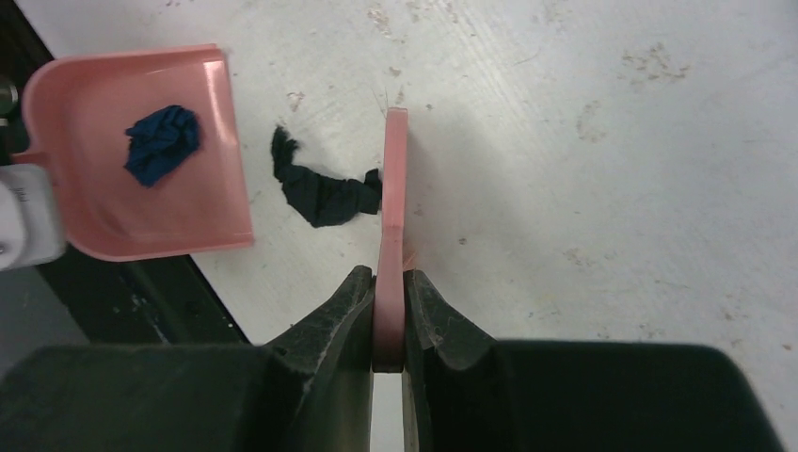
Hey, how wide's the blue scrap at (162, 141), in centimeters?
4.0 cm.
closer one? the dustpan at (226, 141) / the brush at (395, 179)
The brush.
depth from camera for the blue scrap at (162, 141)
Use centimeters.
29.7 cm.
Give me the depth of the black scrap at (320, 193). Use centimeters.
29.4 cm.
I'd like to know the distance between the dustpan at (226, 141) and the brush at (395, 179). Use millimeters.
187 mm.
